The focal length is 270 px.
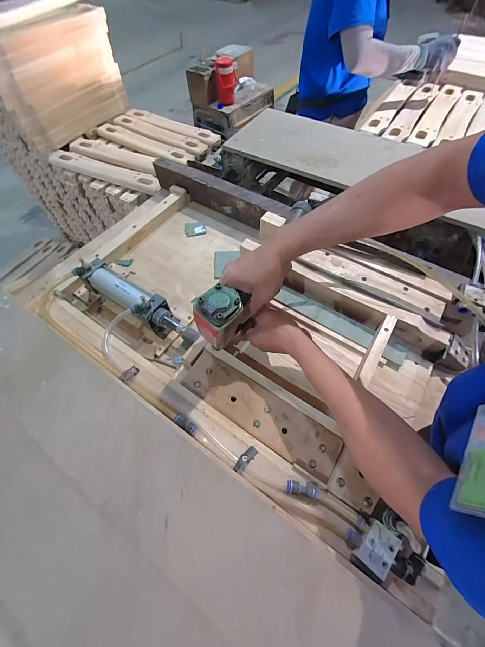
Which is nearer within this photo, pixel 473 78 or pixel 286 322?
pixel 286 322

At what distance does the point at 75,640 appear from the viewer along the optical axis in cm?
25.7

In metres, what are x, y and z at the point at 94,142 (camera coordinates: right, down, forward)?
(-0.589, -0.717, 1.055)

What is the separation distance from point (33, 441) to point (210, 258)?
530 mm

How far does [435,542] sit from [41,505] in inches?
16.46

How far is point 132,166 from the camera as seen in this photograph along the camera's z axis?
0.991 m

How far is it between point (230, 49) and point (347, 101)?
46.01 inches

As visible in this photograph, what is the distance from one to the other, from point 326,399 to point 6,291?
1.551 meters

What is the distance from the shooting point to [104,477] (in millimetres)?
329

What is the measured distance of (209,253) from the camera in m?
0.726

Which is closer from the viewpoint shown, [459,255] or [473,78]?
[459,255]

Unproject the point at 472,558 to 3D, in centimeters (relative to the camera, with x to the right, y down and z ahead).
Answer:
(17.9, 18.3, 20.7)

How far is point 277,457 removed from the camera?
40.7cm

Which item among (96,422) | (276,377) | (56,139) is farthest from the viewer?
(56,139)

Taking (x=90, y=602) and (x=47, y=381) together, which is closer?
(x=90, y=602)

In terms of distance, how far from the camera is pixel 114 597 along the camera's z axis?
0.899 feet

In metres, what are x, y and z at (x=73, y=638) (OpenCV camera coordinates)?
(-0.164, 0.306, 0.258)

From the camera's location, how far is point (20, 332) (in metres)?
0.438

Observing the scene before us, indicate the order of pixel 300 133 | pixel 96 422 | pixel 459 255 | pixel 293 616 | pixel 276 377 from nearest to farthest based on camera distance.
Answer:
pixel 293 616
pixel 96 422
pixel 276 377
pixel 459 255
pixel 300 133

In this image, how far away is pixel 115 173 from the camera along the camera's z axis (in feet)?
3.171

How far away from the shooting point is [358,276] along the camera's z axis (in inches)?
23.49

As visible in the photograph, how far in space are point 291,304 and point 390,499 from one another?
40.4cm

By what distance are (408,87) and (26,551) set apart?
1.600 metres
